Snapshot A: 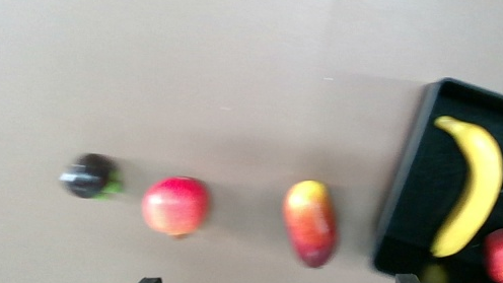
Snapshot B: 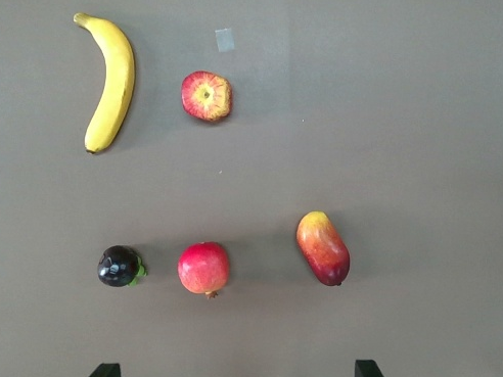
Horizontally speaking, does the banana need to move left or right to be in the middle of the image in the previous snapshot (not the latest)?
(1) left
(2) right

1

